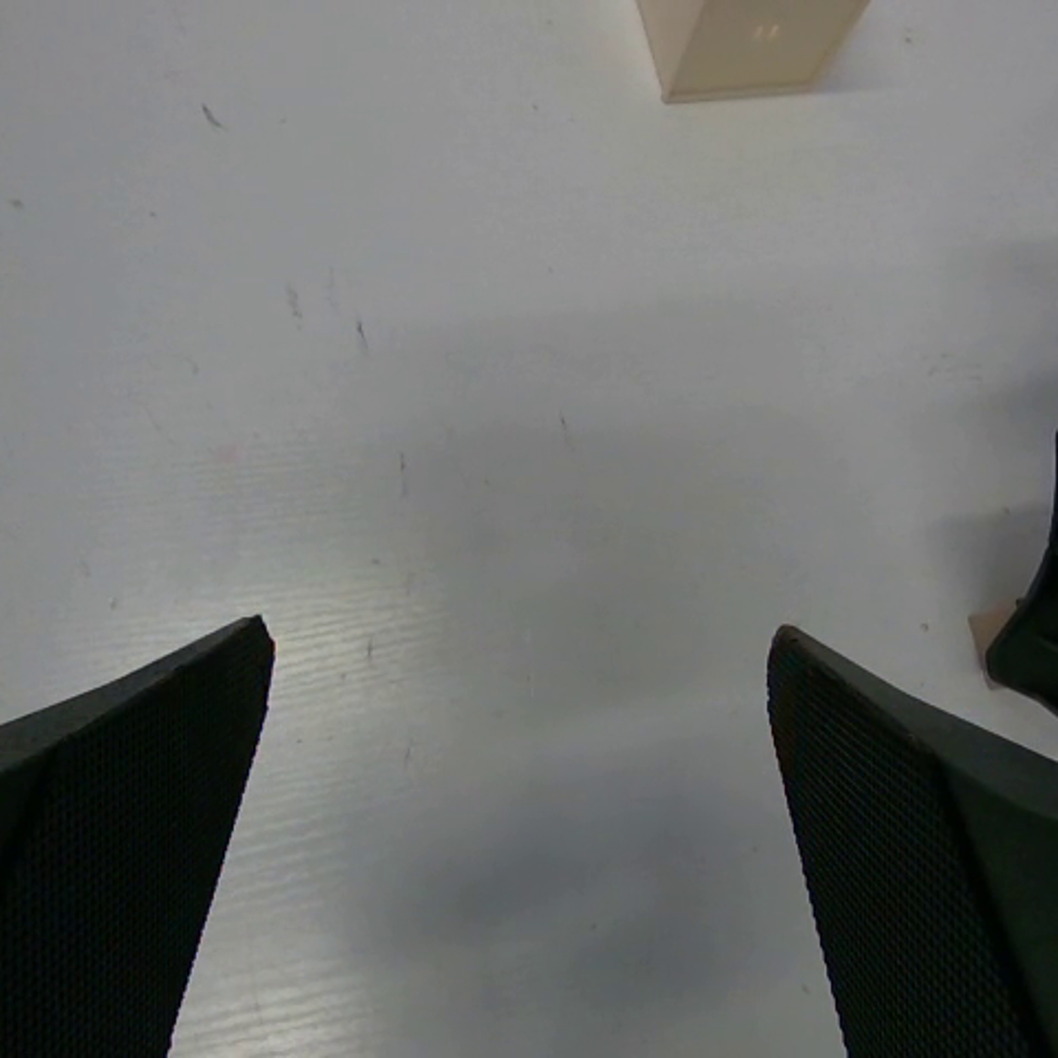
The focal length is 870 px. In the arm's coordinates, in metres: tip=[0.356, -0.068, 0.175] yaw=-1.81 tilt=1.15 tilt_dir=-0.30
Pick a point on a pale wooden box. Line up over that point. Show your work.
Pale wooden box: pixel (719, 49)
Where the gripper would land: (468, 701)
Error right in the image ≈ 0.089 m
Error up in the image ≈ 0.263 m
Image right, in the arm's axes = (cos(yaw), sin(yaw)) = (cos(-1.81), sin(-1.81)) = (-0.237, -0.972)
Image up, in the arm's axes = (-sin(yaw), cos(yaw)) = (0.972, -0.237)
Move = error right · image right + error up · image up = 0.089 · (-0.237, -0.972) + 0.263 · (0.972, -0.237) = (0.235, -0.149) m
New position = tip + move = (0.356, -0.068) + (0.235, -0.149) = (0.591, -0.217) m
Distance to move = √(0.235² + (-0.149)²) = 0.278 m
Lined up already (within 0.02 m)? 0.278 ≥ 0.02, so no
